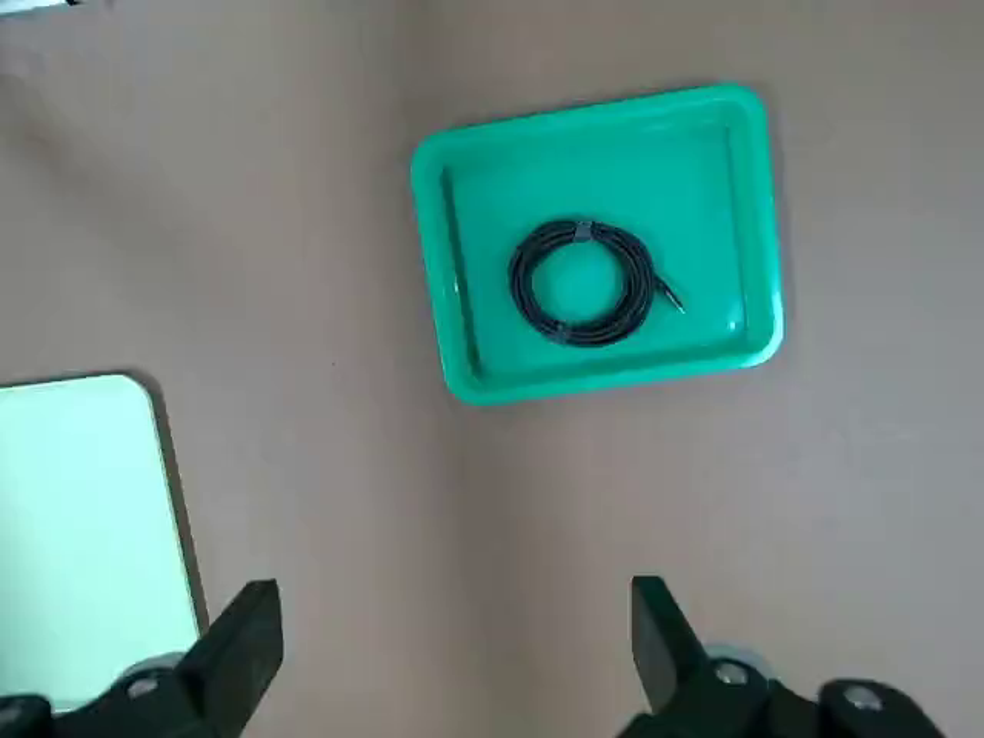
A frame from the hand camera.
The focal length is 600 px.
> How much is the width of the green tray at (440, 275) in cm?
Approximately 33.9 cm.
